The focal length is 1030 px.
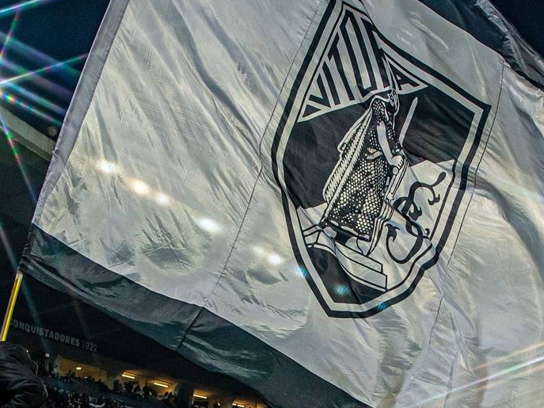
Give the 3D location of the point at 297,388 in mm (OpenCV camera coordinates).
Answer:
(158, 1144, 6309)

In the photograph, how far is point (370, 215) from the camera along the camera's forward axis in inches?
274

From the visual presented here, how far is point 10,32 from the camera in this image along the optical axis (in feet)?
87.3

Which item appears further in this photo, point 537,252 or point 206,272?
point 537,252

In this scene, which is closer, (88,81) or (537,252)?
(88,81)

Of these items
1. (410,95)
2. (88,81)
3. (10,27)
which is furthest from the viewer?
(10,27)

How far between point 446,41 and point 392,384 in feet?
9.17

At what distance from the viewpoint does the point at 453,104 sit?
7775 mm

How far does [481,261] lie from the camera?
7.48 m

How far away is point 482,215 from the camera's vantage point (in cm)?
763

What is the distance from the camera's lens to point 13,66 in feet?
92.0

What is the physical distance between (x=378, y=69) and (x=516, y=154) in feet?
4.65

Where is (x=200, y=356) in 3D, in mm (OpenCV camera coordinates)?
(-427, 921, 6156)

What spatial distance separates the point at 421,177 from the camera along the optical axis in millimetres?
7342

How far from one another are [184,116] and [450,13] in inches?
105

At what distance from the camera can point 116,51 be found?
20.8 feet

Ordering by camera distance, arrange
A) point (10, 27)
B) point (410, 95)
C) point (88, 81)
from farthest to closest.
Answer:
point (10, 27) > point (410, 95) > point (88, 81)

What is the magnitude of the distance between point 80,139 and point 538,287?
3.71 metres

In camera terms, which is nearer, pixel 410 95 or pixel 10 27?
pixel 410 95

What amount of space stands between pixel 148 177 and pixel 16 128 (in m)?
23.9

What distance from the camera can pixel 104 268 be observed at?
592cm

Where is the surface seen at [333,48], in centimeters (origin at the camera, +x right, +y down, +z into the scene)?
(43, -107, 719)

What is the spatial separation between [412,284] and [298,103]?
145 centimetres
